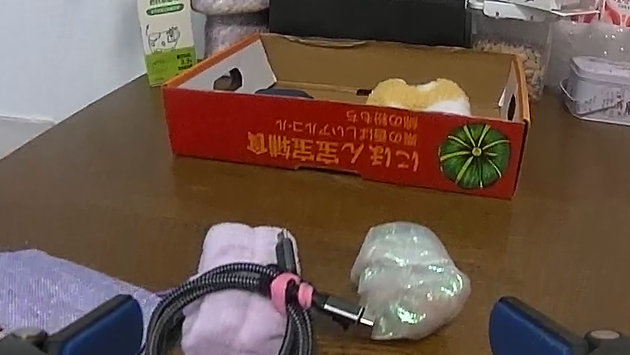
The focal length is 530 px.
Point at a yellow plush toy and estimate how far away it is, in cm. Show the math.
Location: (442, 95)
Edges: (373, 89), (467, 98)
Apparent span = √((467 − 373)² + (98 − 89)²) = 94 px
True span ≈ 9.4 cm
Distance from the camera = focal length × true span / apparent span = 530 × 9.4 / 94 = 53.0 cm
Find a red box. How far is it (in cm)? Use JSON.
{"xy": [218, 115], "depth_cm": 46.7}
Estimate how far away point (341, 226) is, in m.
0.395
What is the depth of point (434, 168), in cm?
42.8
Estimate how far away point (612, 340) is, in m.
0.081
